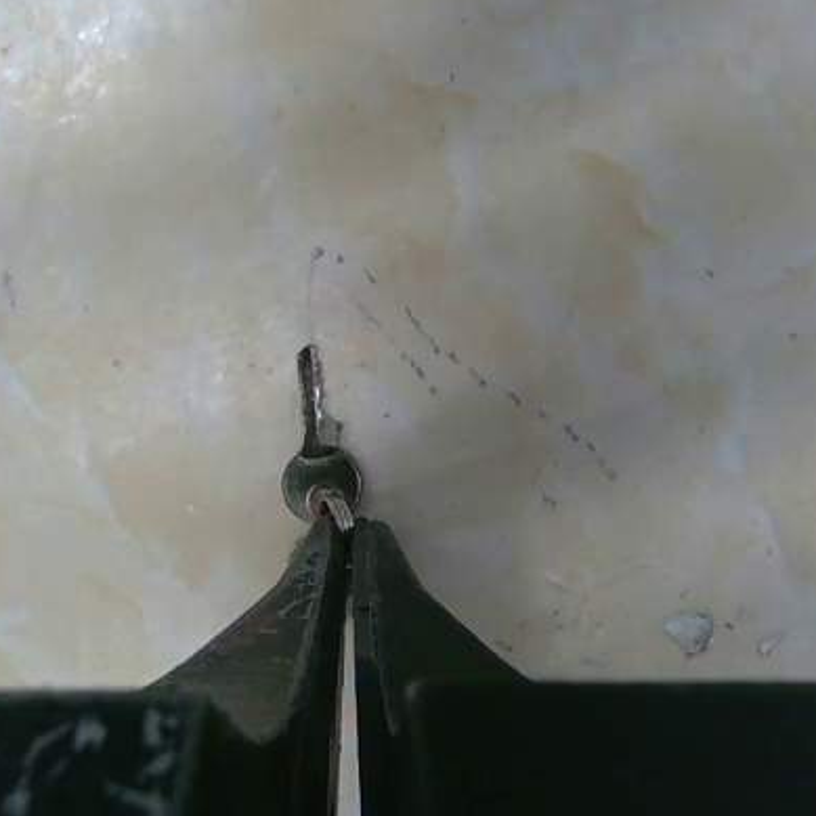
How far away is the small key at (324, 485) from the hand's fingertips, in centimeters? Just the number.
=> 1.1
